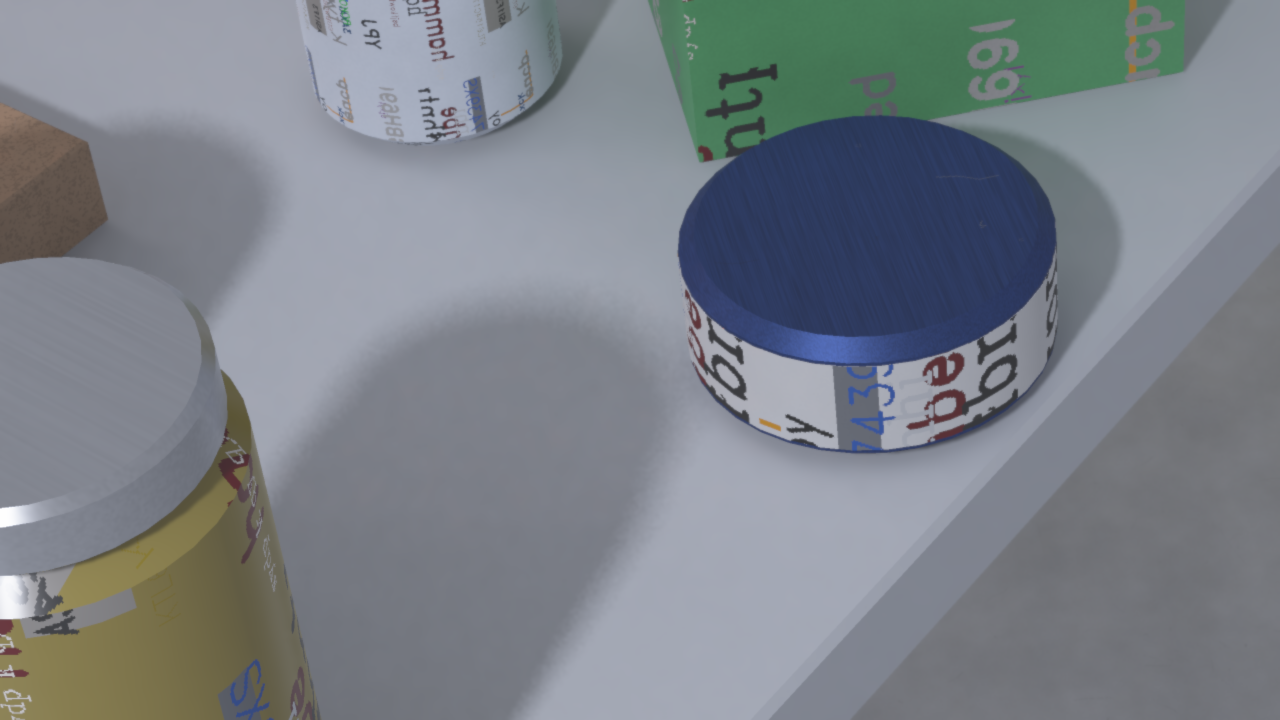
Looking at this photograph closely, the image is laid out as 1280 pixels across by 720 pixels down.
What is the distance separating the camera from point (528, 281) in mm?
777

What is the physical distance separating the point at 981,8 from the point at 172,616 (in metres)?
0.32

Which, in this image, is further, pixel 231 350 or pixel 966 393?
pixel 231 350

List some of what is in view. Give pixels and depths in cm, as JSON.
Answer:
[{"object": "can", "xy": [869, 284], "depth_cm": 71.1}]

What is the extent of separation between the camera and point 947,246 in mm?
718

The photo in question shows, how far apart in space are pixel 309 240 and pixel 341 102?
40 millimetres

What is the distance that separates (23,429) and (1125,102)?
14.30 inches

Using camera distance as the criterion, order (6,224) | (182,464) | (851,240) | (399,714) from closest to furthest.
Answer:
(182,464)
(399,714)
(851,240)
(6,224)

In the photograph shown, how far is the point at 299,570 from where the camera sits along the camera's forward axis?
0.71m

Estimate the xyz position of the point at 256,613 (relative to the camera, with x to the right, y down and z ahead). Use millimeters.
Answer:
(-66, 43, 556)

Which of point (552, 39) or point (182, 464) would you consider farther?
point (552, 39)

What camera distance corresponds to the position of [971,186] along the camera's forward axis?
733mm

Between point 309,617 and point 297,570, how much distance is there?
15 mm

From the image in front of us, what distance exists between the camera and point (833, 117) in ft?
2.63

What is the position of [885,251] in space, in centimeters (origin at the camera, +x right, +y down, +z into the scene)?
(5.4, -2.4, 71.9)

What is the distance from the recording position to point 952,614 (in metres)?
1.66

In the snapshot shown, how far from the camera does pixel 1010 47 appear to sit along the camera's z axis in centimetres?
79.7

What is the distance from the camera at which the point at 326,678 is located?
68.7cm
